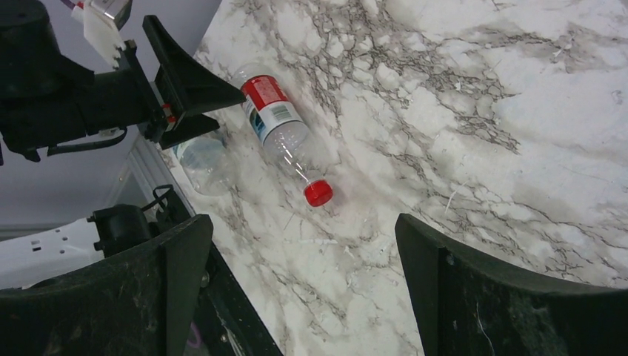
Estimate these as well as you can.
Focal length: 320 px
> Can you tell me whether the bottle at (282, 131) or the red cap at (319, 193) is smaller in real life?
The red cap.
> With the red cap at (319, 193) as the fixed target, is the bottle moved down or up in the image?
Down.
